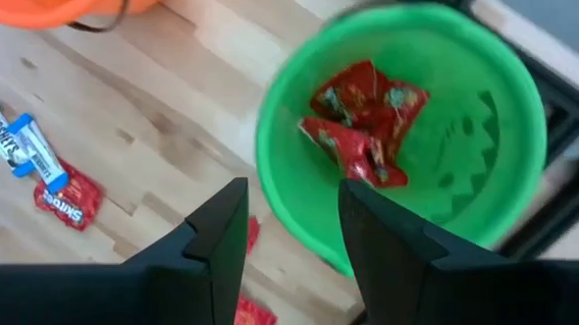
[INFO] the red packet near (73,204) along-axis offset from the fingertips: 251mm
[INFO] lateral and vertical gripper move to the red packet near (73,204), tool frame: 250mm left and 158mm down
